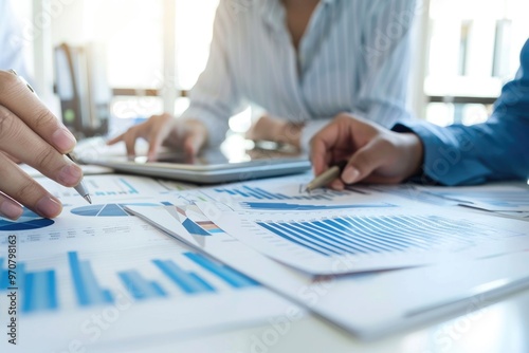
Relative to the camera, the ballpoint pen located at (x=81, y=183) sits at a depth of 19.2 in.
